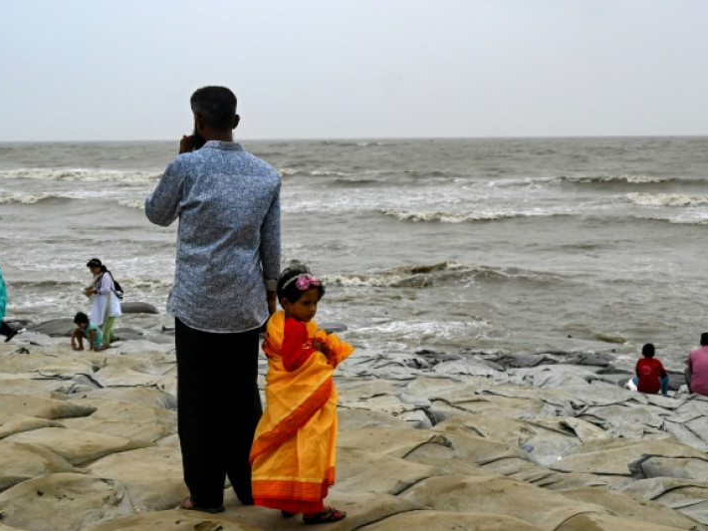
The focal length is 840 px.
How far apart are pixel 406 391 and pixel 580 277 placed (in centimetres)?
954

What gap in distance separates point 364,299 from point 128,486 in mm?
11155

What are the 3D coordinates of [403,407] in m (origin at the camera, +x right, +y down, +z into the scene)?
(0.35, 0.99, 5.86)

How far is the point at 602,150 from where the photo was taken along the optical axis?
6713cm

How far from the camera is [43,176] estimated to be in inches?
1891

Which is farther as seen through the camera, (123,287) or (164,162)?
(164,162)

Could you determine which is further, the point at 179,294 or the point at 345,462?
the point at 345,462

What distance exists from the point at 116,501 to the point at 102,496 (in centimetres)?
6

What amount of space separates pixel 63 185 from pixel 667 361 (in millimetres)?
36382

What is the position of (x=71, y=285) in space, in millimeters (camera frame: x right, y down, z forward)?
(-5164, 364, 15506)

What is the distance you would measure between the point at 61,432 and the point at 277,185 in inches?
71.4

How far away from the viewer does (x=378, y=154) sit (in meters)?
65.5

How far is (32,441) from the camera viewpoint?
379 centimetres

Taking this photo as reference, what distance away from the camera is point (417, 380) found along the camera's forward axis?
7426 mm

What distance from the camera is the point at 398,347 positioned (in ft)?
36.5

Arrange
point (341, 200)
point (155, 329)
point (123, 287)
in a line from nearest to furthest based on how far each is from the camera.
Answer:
point (155, 329)
point (123, 287)
point (341, 200)

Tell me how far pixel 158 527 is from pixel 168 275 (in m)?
14.1

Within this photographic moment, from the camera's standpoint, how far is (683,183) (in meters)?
34.9

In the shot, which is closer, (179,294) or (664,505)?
(179,294)

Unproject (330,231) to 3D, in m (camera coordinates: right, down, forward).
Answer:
(-0.66, -0.93, 23.26)

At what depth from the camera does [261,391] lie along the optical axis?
591cm

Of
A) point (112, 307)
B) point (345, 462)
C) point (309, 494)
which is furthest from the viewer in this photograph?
point (112, 307)

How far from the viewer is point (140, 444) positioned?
13.1 ft
